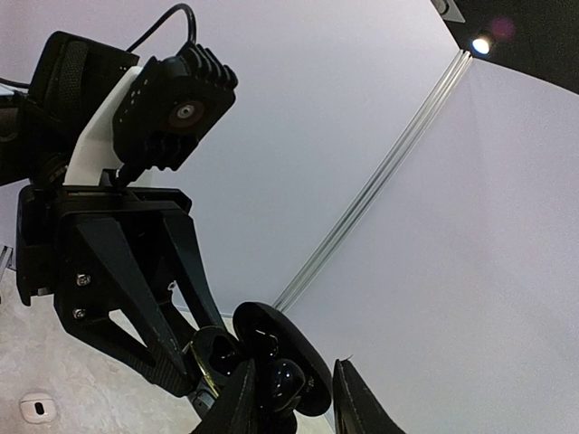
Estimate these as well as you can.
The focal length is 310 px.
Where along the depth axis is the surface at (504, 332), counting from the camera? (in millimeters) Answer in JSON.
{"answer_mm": 457}
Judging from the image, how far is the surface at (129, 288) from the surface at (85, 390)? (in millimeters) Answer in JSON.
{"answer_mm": 448}
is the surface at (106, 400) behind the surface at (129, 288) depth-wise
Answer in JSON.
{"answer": true}
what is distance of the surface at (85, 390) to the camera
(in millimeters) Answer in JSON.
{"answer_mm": 362}
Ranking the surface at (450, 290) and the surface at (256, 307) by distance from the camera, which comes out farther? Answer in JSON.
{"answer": "surface at (450, 290)"}
